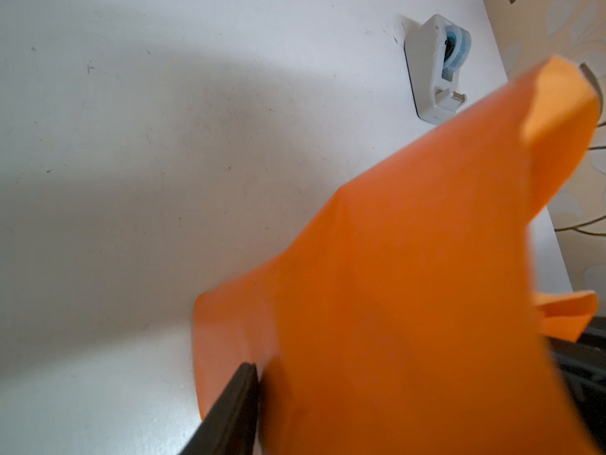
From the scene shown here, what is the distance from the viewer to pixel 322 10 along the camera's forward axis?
0.309 meters

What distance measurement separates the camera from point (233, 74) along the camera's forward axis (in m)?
0.241

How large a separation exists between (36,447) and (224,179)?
176mm

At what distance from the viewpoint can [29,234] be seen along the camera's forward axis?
0.162 m

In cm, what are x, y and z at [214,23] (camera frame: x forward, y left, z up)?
(24.3, 7.8, 17.0)

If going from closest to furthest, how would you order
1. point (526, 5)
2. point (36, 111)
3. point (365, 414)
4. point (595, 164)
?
point (365, 414)
point (36, 111)
point (595, 164)
point (526, 5)

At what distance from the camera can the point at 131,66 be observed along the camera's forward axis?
0.672ft

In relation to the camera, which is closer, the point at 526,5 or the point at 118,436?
the point at 118,436

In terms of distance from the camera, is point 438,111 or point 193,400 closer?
point 193,400

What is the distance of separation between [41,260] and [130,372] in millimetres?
79

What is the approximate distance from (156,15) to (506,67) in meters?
0.684

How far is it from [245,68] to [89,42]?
0.111 m

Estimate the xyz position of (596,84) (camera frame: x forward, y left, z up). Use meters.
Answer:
(0.459, -0.526, 0.239)

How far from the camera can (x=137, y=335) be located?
176mm

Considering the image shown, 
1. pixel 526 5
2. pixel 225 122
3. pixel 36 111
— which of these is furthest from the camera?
pixel 526 5

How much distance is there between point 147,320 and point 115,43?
18.7 centimetres

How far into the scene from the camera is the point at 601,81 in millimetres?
452

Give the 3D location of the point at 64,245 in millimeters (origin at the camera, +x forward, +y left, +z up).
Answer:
(168, 142, -10)

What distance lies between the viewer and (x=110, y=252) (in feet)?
0.583

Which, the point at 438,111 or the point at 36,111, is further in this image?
the point at 438,111

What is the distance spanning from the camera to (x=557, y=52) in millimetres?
497

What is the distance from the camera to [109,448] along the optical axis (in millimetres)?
160

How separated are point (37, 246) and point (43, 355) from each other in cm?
5.7
